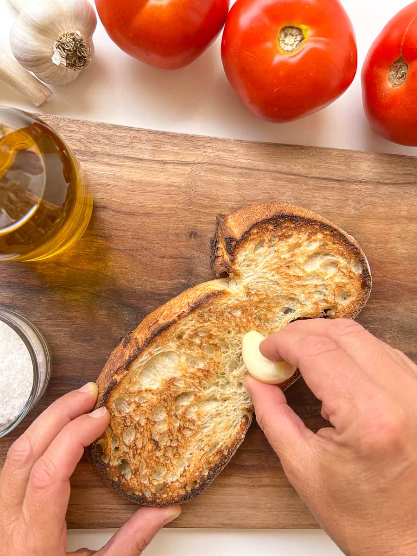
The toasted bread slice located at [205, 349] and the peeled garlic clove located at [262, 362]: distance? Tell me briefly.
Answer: Around 3.3 centimetres.
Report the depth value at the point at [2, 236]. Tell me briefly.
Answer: Depth: 29.5 centimetres.
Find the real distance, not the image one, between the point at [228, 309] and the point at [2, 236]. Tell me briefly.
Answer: Approximately 11.8 centimetres.
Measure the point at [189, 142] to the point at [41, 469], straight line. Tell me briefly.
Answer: About 18.9 centimetres apart.
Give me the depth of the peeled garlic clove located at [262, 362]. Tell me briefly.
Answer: I'd say 31.3 centimetres.
